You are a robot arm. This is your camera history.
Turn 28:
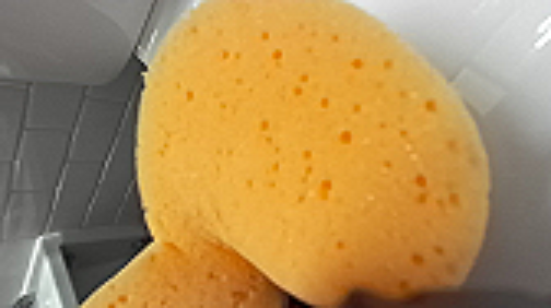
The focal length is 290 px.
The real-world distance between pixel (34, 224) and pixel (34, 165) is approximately 0.180 m.
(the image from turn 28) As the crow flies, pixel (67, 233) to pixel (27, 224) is 0.094 m.
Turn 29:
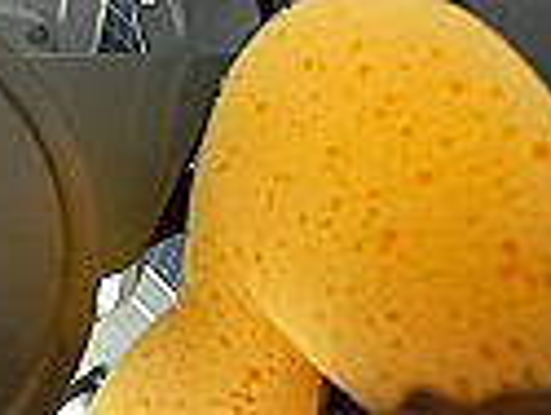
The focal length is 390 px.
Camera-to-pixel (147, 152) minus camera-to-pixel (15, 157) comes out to 0.061 m.
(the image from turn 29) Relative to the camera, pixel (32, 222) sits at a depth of 0.090 m.
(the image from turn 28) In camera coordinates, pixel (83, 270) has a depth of 0.739 m.
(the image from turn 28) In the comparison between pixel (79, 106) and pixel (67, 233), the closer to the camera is pixel (79, 106).
